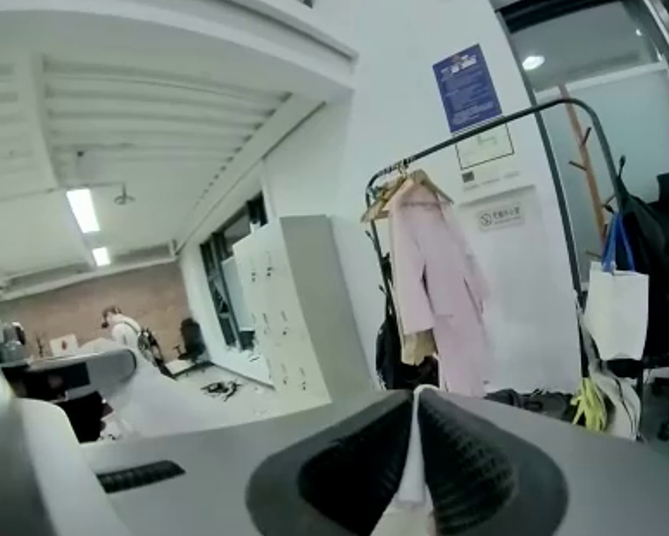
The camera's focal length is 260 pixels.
Quick one: depth of the point at [616, 311]? Give it in cm. Just the number. -> 45.8
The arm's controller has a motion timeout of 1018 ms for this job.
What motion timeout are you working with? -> 1018 ms
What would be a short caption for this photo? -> Clothes rack and lockers in an office
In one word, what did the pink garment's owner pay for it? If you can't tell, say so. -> Unknown
Is the separation between the spot at pixel [314, 150] and the camera under 100 cm? -> no
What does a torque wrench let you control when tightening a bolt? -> How much torque is applied
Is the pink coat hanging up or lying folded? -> Hanging up
